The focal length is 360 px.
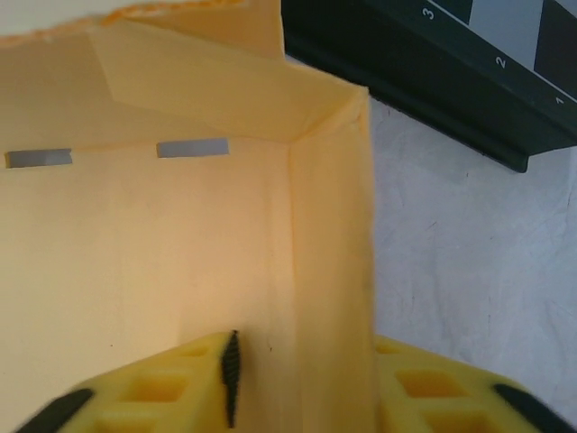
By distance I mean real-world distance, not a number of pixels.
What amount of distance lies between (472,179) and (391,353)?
0.15m

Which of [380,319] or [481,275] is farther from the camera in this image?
[481,275]

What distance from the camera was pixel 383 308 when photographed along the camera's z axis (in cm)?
16.1

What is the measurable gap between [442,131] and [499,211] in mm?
59

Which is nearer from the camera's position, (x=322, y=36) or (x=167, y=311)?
(x=167, y=311)

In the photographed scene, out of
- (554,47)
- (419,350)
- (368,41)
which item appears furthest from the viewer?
(554,47)

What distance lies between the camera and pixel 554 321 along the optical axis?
21.0cm

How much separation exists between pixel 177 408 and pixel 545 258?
232mm

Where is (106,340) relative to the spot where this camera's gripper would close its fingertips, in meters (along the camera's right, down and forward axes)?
(-0.056, 0.002, 0.015)

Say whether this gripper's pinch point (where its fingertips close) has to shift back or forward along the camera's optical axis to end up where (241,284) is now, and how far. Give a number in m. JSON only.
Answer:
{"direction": "forward", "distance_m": 0.023}

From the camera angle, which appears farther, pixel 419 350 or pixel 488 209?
pixel 488 209

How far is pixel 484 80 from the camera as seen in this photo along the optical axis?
0.14m

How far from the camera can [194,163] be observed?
116mm

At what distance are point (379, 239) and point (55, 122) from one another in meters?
0.13

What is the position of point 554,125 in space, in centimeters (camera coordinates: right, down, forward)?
(12.1, -4.1, 15.8)

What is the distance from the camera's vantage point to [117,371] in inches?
2.75

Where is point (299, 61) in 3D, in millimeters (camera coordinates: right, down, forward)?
(7, -66, 151)

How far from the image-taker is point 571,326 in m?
0.22

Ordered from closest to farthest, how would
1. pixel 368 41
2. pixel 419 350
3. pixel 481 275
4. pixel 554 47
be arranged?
pixel 419 350, pixel 368 41, pixel 554 47, pixel 481 275

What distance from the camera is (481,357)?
0.605ft

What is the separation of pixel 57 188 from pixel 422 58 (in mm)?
137

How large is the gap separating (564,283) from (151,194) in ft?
0.80

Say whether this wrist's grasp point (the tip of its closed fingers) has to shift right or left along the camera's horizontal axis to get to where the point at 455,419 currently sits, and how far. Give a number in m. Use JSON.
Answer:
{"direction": "right", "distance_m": 0.026}

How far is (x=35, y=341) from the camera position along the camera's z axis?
0.10 metres

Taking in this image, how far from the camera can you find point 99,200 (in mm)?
110

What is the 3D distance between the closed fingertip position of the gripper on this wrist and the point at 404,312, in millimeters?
92

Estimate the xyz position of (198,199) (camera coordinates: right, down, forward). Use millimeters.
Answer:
(-28, -6, 117)
